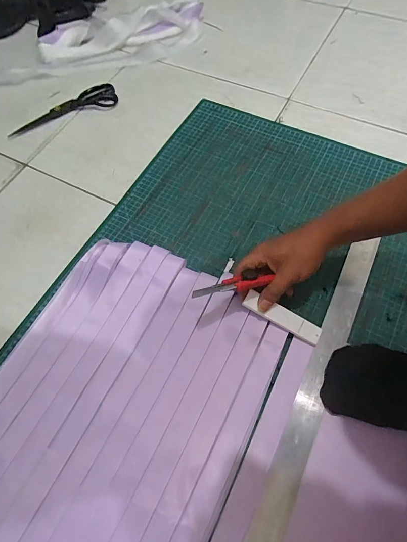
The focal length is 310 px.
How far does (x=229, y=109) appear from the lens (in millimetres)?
653

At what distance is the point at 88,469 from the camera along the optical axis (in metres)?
0.381

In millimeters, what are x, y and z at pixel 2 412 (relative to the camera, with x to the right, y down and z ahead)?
(-264, 186, 410)

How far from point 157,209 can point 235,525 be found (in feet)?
1.516

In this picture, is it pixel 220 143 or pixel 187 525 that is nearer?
pixel 187 525

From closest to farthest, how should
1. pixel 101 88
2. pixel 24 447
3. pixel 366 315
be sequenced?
pixel 24 447, pixel 366 315, pixel 101 88

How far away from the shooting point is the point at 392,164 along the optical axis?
1.888 feet

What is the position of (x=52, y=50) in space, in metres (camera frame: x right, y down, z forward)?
(-0.351, -0.513, 0.725)

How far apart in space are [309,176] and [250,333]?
1.035 ft

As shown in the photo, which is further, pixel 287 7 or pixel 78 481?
pixel 287 7

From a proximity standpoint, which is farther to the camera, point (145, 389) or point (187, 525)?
point (145, 389)

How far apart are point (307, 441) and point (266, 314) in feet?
0.534

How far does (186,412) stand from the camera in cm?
40.9

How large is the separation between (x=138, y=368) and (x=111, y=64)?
691 mm

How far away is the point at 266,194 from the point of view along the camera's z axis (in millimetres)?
551

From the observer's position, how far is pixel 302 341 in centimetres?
43.6

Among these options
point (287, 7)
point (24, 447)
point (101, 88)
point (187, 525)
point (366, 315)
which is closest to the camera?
point (187, 525)

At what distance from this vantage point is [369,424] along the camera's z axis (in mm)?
382

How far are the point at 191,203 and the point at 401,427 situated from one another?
441 millimetres

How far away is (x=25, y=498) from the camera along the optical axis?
1.202 feet

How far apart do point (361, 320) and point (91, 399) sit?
39.3 cm

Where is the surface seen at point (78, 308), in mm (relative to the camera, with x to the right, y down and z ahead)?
(-184, 55, 459)

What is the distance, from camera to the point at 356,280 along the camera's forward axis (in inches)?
18.81
